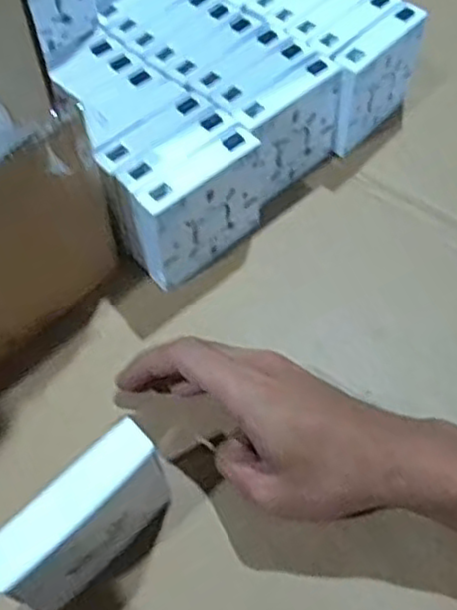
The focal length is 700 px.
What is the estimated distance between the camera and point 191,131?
430 millimetres

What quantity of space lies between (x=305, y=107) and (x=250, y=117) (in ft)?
0.161

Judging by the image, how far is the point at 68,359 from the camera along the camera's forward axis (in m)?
0.450

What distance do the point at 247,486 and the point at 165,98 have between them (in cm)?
24.4

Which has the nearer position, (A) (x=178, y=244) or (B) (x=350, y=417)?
(B) (x=350, y=417)

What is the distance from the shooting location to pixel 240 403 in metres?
0.355

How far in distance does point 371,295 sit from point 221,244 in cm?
10.7

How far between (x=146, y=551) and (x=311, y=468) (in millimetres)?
104

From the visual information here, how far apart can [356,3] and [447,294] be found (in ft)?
0.719

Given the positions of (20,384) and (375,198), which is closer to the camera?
(20,384)

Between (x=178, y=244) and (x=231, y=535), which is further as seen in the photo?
(x=178, y=244)

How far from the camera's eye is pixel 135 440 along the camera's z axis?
1.075 feet

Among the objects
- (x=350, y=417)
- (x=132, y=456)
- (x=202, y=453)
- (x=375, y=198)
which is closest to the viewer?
(x=132, y=456)

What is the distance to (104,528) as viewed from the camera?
1.169 ft

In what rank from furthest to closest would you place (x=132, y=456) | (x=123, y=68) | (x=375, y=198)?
(x=375, y=198) > (x=123, y=68) > (x=132, y=456)

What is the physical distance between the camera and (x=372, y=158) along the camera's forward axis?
52.5cm

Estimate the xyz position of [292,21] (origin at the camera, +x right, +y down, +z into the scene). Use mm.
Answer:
(47, -204, 481)

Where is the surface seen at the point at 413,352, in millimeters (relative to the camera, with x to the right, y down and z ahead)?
(117, 29, 446)

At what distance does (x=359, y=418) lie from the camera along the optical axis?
0.361m

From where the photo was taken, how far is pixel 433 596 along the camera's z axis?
372 millimetres

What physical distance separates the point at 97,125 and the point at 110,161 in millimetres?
30

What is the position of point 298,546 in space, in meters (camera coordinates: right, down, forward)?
(0.037, 0.126, 0.388)

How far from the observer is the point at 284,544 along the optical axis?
38.8 centimetres
